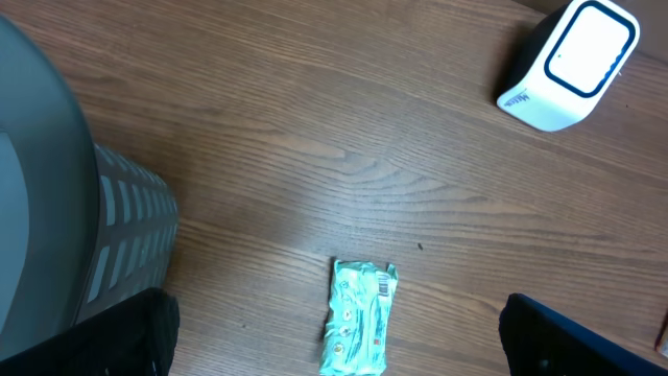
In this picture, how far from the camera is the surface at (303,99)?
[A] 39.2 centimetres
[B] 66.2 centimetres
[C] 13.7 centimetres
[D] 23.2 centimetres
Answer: A
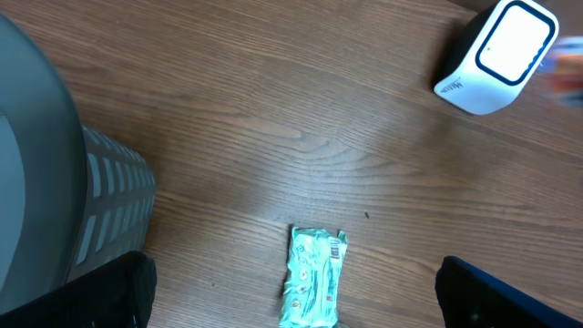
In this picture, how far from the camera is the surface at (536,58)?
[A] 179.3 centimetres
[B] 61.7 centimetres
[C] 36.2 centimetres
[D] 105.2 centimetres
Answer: C
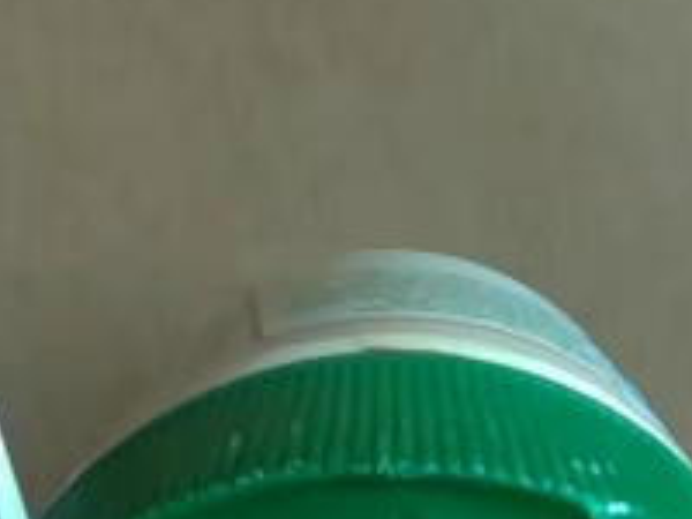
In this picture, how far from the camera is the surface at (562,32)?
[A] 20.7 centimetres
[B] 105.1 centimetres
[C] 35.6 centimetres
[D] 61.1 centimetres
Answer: A
